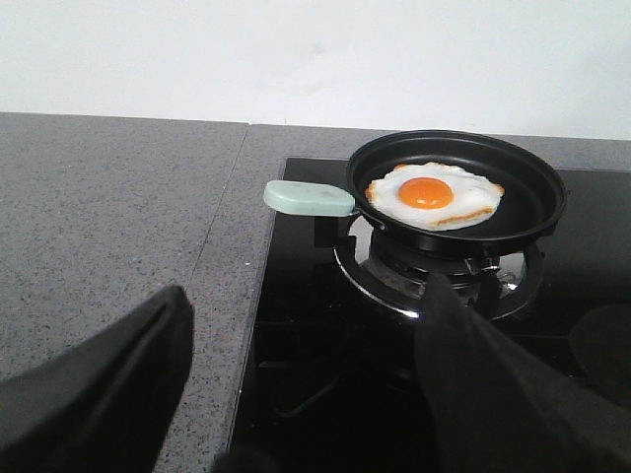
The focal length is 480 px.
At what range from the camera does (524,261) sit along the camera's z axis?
16.46 inches

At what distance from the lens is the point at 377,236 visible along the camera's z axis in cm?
41.7

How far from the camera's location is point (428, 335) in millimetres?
116

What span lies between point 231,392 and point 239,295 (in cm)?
9.1

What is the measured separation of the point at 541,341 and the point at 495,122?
37.7 centimetres

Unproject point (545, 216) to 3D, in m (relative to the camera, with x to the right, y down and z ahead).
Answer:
(0.167, 0.001, 0.355)

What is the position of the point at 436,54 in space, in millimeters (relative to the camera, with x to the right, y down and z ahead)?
(149, -199, 604)

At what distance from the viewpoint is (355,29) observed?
1.936ft

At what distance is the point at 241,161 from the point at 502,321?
0.342 m

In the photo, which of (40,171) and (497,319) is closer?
(497,319)

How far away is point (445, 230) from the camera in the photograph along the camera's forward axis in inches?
13.99

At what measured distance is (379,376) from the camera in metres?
0.326

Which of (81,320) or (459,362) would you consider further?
(81,320)

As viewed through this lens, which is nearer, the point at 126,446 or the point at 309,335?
the point at 126,446

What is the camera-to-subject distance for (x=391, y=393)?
1.035ft

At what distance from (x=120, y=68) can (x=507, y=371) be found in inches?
25.85

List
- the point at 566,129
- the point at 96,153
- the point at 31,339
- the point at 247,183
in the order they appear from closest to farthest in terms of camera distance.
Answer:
the point at 31,339 < the point at 247,183 < the point at 96,153 < the point at 566,129

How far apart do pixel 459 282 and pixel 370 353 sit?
0.094 metres

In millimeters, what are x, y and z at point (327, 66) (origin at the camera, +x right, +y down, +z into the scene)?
(15, -189, 618)

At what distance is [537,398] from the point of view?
2.93 inches

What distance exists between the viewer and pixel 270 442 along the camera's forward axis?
0.286 m

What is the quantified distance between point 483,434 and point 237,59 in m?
0.596

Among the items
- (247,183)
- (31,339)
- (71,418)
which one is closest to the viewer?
(71,418)
